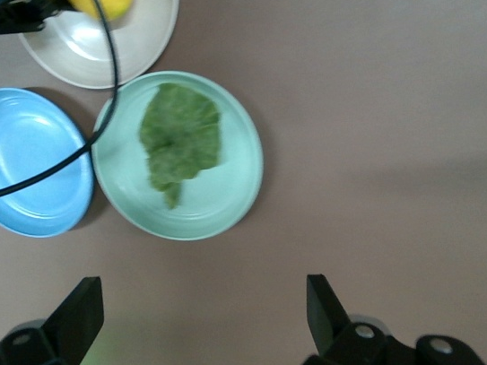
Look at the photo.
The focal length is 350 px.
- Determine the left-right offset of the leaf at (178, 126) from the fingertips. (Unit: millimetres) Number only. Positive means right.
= -41
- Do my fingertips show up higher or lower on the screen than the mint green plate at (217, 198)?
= lower
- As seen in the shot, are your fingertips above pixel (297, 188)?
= no
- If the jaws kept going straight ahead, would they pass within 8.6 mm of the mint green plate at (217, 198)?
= no
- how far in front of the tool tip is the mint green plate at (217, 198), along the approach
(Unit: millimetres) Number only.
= 234
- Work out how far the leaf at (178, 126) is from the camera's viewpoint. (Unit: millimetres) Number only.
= 378
